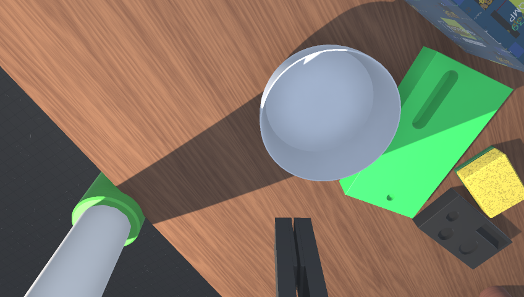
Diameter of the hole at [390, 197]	1 cm
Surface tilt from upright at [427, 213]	0 deg
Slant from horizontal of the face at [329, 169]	86 deg
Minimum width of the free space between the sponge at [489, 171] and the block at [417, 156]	3 cm
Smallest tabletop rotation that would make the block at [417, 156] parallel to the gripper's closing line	66 deg
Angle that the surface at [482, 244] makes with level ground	0 deg
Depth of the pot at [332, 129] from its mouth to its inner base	6 cm
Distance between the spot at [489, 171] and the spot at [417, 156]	11 cm
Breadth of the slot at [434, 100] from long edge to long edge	2 cm
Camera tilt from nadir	27 deg
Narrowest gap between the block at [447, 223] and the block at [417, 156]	3 cm
